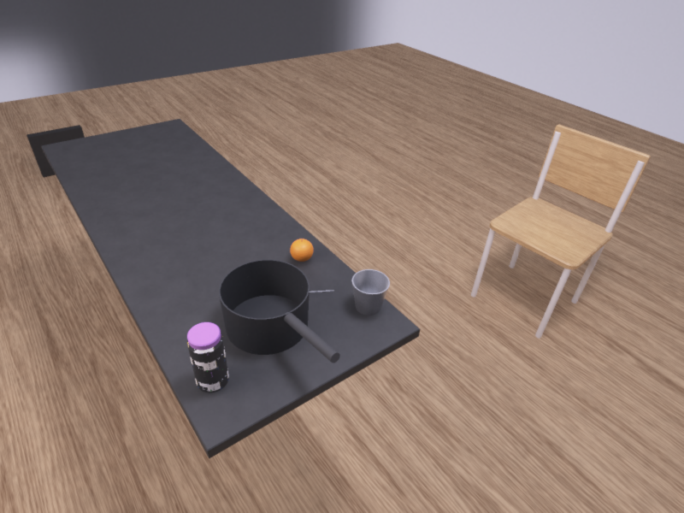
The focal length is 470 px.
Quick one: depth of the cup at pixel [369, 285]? Close to 1.19 m.
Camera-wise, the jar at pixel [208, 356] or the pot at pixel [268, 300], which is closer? Looks like the jar.
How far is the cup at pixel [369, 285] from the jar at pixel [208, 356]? It's about 0.46 m.
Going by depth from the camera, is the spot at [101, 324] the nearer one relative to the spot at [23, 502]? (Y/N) N
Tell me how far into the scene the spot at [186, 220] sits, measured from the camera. 1.45 m from the camera.
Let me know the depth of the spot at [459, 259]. 2.75 m from the camera.
